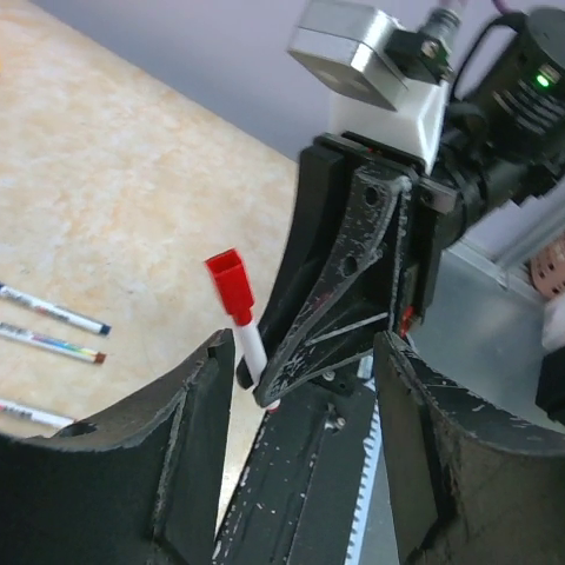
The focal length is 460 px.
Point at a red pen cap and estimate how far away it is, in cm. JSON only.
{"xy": [225, 267], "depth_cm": 17.4}
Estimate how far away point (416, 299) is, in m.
0.24
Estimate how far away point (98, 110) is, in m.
0.60
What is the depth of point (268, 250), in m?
0.59
